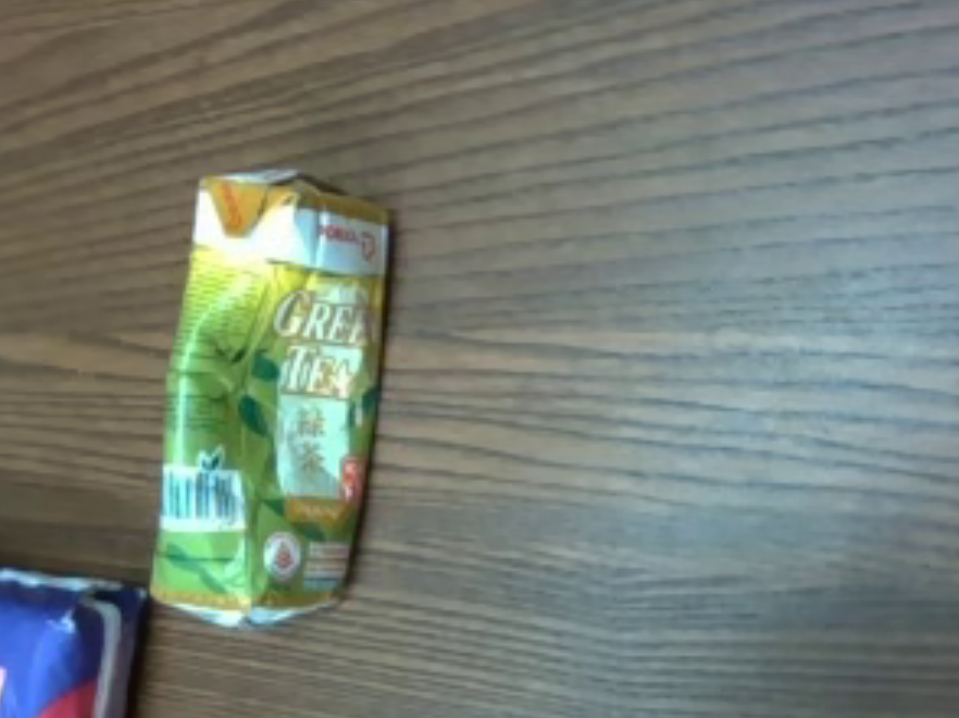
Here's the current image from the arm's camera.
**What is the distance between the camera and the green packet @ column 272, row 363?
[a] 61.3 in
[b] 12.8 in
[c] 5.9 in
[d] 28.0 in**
b

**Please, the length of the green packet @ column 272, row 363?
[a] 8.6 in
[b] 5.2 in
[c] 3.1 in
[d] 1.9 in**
b

